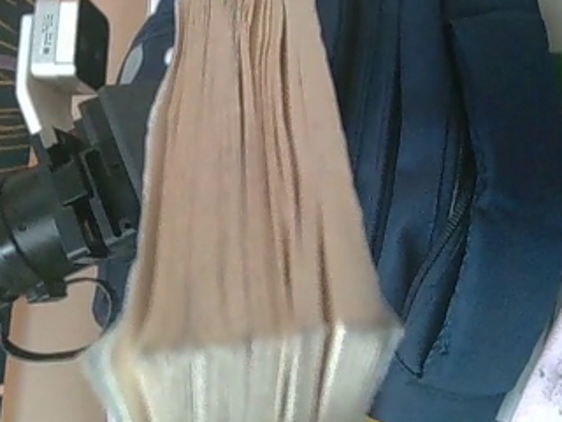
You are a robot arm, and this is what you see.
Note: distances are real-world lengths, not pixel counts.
Euclidean pixel (417, 313)–pixel (41, 181) ... 166mm
estimated depth of pixel (417, 313) ... 275mm
line length pixel (253, 78) to pixel (223, 125) ... 7mm
pixel (253, 78) depth value ... 68mm
closer to viewer pixel (41, 181) vs pixel (143, 62) ... pixel (41, 181)
